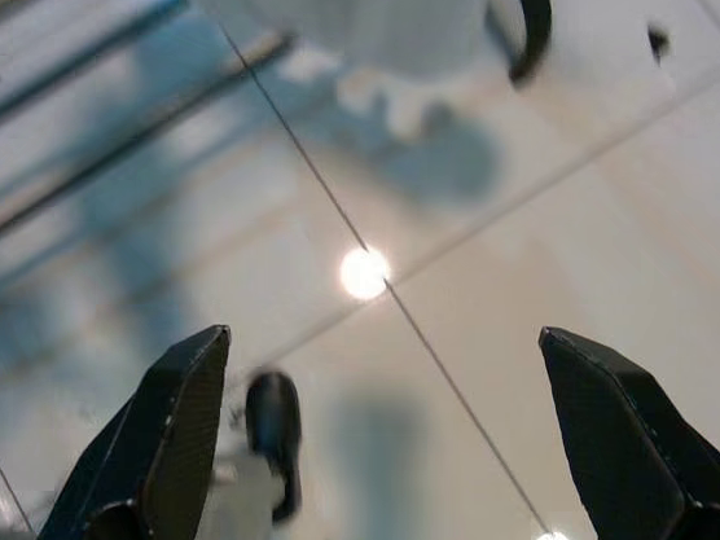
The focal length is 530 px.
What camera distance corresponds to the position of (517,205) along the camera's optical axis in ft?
2.308

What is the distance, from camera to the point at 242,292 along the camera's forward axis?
690 mm

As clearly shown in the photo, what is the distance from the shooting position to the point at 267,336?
68.0cm

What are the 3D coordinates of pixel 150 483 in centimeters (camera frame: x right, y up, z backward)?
(-2.8, -2.9, -6.9)

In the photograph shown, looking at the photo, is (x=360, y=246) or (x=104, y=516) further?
(x=360, y=246)

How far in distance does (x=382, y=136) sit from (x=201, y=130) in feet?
0.829

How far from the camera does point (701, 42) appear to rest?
74.3 cm

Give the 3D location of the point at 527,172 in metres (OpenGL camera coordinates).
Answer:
(0.224, 0.131, -0.709)

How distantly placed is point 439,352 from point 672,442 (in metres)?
0.610

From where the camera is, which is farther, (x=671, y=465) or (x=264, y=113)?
(x=264, y=113)

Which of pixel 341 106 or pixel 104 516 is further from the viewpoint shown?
pixel 341 106

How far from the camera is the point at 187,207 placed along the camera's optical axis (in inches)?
28.18

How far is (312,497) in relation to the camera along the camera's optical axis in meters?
0.649

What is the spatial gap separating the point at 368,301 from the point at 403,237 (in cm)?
9.6

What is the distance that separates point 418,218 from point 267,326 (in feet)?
0.808

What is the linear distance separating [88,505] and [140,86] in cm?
78.4

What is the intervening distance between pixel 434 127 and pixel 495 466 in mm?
450

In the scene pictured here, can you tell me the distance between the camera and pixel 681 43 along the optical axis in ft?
2.433

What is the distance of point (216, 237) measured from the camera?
705 mm

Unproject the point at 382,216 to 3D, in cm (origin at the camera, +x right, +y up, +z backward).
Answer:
(2.9, 7.1, -70.1)

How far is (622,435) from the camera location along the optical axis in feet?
0.271
